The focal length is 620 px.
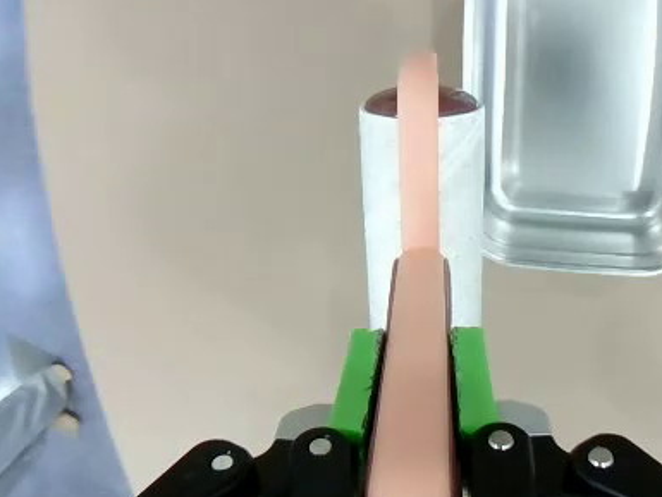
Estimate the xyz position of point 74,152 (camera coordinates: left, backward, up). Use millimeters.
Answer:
(208, -473, 74)

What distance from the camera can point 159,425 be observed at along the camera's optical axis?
0.569m

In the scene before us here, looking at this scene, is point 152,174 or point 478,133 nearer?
point 478,133

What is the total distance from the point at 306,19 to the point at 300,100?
52mm

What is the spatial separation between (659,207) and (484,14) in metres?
0.156

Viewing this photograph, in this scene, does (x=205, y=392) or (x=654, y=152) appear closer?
(x=654, y=152)

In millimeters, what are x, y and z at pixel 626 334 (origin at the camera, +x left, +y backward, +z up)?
(-195, -381, -60)

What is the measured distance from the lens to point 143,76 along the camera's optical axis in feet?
1.386

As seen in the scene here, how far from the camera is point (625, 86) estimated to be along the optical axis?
1.045 ft

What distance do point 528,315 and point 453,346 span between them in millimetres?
279

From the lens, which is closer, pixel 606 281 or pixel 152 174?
pixel 606 281

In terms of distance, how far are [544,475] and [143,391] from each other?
50.9cm

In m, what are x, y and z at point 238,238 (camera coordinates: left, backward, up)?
(0.067, -0.447, 0.007)

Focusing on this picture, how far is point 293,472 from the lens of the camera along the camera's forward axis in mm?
102

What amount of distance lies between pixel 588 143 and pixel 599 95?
0.030 meters

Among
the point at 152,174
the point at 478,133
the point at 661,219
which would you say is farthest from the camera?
the point at 152,174

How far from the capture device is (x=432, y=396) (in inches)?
4.78

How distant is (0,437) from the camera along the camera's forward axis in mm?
1668

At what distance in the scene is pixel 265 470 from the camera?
4.30 inches

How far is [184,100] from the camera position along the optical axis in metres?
0.416

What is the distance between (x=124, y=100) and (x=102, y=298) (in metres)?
0.179

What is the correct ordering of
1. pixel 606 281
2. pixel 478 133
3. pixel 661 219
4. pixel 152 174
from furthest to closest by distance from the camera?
pixel 152 174 → pixel 606 281 → pixel 661 219 → pixel 478 133

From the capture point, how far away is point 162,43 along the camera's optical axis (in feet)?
1.329
